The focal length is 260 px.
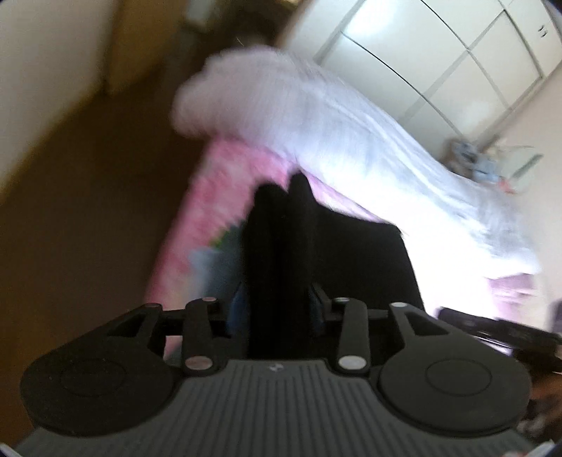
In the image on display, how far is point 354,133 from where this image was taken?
25.50 inches

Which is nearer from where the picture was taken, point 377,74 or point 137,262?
point 137,262

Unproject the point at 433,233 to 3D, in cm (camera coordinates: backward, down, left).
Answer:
(-81.0, 2.8, -56.0)

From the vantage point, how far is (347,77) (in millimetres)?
1770

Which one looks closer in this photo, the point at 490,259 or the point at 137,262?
the point at 137,262

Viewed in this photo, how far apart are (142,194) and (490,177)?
2.374 metres

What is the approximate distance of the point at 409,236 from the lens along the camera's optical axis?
78.3 cm

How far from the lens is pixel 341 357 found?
2.46 inches

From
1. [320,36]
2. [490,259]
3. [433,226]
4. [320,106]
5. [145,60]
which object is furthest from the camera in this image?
[320,36]

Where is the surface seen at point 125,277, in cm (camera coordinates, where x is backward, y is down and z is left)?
(-78.1, 17.8, 51.3)

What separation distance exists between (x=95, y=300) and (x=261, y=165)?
686 mm

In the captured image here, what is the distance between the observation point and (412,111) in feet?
6.301

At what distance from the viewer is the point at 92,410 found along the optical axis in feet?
0.115

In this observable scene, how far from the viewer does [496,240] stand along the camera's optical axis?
105.9 centimetres

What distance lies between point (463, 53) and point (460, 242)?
1.756 m

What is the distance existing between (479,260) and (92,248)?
1.623m

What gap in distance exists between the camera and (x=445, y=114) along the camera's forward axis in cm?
187.9

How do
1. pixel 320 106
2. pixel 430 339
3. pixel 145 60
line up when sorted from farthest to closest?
pixel 145 60 > pixel 320 106 > pixel 430 339

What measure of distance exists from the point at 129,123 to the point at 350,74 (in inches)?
63.50

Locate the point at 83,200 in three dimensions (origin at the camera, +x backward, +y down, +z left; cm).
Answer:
(-82.1, -9.7, 75.1)

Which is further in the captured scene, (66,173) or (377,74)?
(377,74)

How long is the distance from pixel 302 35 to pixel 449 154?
1747 millimetres

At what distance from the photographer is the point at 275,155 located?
59.6cm
